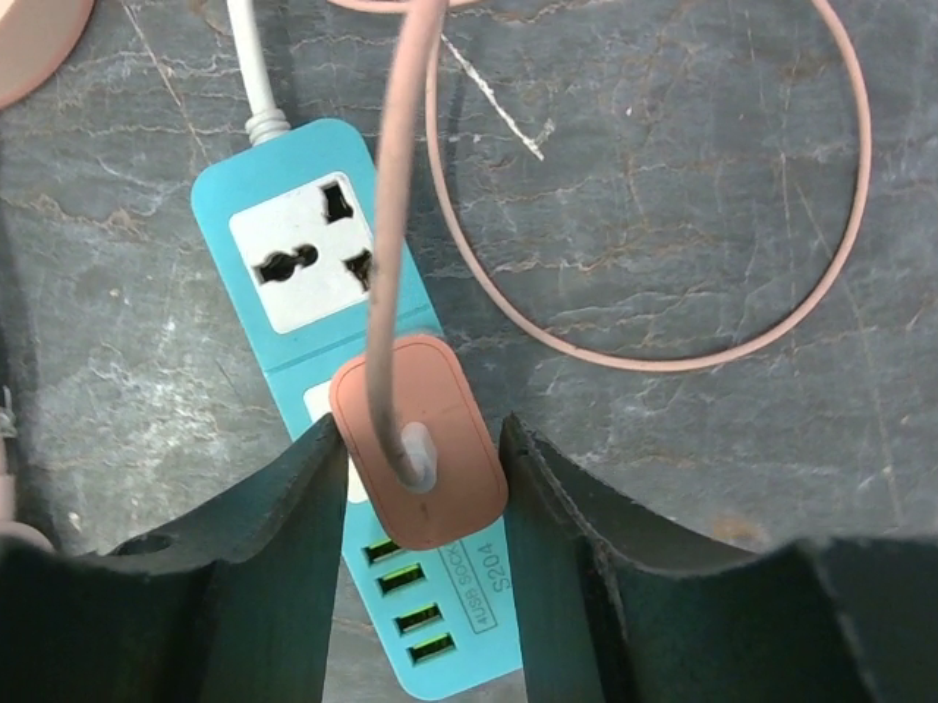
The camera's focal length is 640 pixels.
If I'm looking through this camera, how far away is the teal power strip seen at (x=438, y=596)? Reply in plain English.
6.7 inches from the camera.
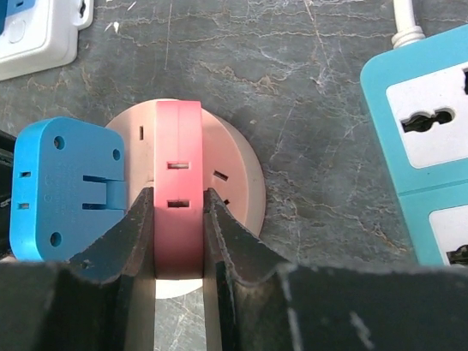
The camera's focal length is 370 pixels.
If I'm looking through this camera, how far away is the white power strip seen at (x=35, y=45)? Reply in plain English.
9.6 inches from the camera.
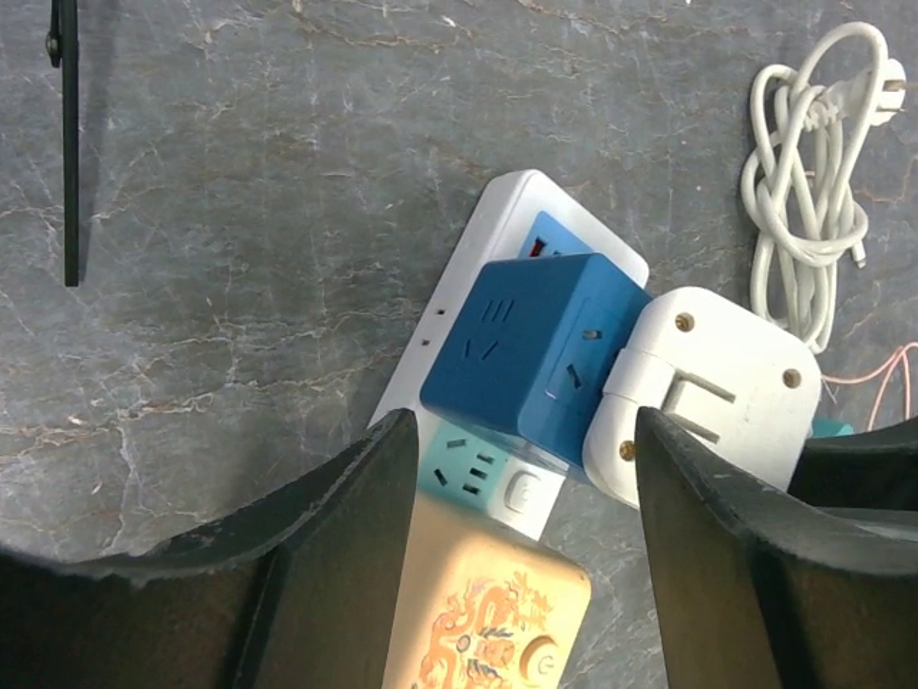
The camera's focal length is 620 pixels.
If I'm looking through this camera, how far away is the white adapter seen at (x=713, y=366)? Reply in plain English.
6.8 inches from the camera.
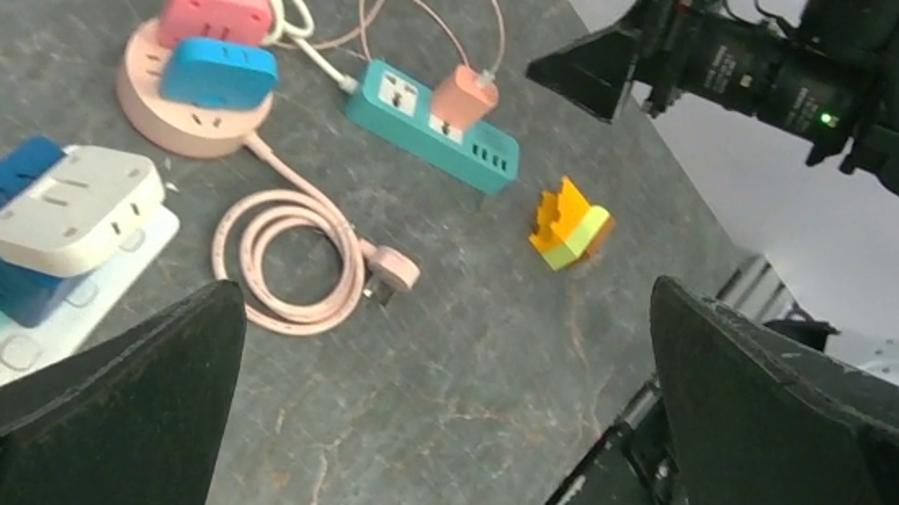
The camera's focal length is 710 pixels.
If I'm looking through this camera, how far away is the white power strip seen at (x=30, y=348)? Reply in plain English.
13.8 inches from the camera.
